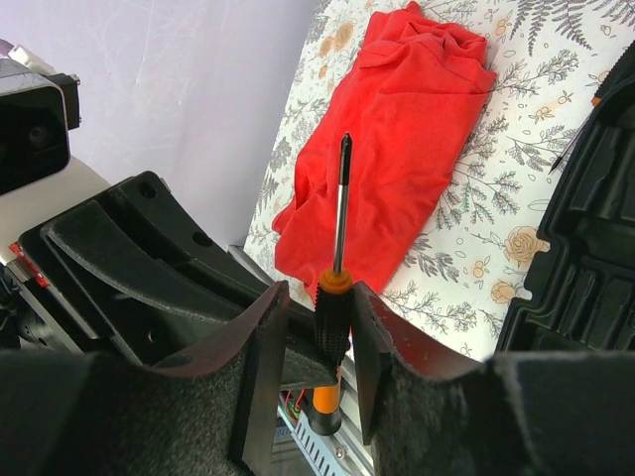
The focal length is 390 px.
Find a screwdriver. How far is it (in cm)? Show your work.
Pixel: (333, 297)
Endpoints: (319, 283), (351, 285)
Apparent size = sqrt((351 - 319)^2 + (285 - 283)^2) = 32 px
Real size ≈ 1.1 cm
Depth = focal length * real size / apparent size = 390 * 1.1 / 32 = 13.4 cm
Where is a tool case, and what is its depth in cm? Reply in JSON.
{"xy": [580, 283], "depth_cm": 22.8}
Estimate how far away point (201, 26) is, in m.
0.581
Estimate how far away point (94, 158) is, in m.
0.572
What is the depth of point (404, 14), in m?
0.393
